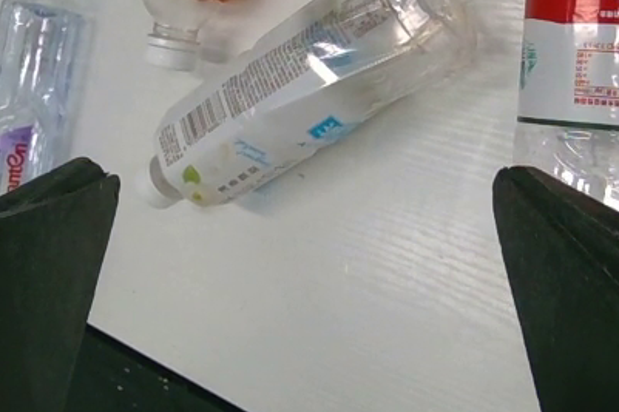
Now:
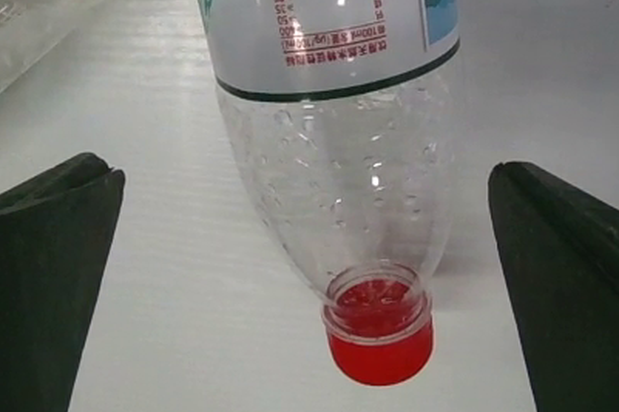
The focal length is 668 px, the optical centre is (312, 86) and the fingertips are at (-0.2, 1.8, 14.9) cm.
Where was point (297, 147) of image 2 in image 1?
[565, 160]
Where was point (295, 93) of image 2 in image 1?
[575, 121]
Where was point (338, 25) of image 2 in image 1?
[613, 85]
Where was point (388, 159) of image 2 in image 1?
out of view
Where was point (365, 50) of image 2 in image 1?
out of view
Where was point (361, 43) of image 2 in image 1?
out of view
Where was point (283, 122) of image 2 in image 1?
[560, 141]
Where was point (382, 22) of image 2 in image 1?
out of view
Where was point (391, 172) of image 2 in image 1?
out of view
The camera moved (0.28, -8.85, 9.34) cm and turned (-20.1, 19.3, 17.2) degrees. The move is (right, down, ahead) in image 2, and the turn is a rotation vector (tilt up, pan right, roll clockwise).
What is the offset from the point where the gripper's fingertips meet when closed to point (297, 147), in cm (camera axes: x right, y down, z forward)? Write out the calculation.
Match in image 1: (565, 160)
Lens distortion: small
With the camera's turn undone = (565, 160) rotated by (20.1, -19.3, -17.2) degrees = (310, -117)
Disparity in y = -117 - 147 = -264 px
Pixels from centre = -117 - 86 = -203 px
Depth = (focal length × move down - pixels from centre × move ahead) / disparity = (668 × (-8.85) - (-203) × 9.34) / (-264) = (-5911.8 - (-1896.02)) / (-264) = -4015.78 / (-264) = 15.2 cm
Right of the camera = (x - centre x) × depth / focal length = (297 - 312) × 15.2 / 668 = -0.3 cm
Down from the camera = (y - centre y) × depth / focal length = (147 - 86) × 15.2 / 668 = 1.4 cm
Offset = (right, down, depth) - fingertips = (-0.3, 1.4, 15.2) - (-0.2, 1.8, 14.9) = (-0.1, -0.4, 0.3) cm
If I closed now, would that point be between the fingertips? maybe
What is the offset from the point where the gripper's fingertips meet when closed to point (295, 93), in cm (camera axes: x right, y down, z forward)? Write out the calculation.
Match in image 1: (575, 121)
Lens distortion: small
With the camera's turn undone = (575, 121) rotated by (20.1, -19.3, -17.2) degrees = (310, -159)
Disparity in y = -159 - 93 = -252 px
Pixels from centre = -159 - 86 = -245 px
Depth = (focal length × move down - pixels from centre × move ahead) / disparity = (668 × (-8.85) - (-245) × 9.34) / (-252) = (-5911.8 - (-2288.3)) / (-252) = -3623.5 / (-252) = 14.4 cm
Right of the camera = (x - centre x) × depth / focal length = (295 - 312) × 14.4 / 668 = -0.4 cm
Down from the camera = (y - centre y) × depth / focal length = (93 - 86) × 14.4 / 668 = 0.2 cm
Offset = (right, down, depth) - fingertips = (-0.4, 0.2, 14.4) - (-0.2, 1.8, 14.9) = (-0.2, -1.6, -0.5) cm
If I closed now, would that point be between the fingertips? maybe
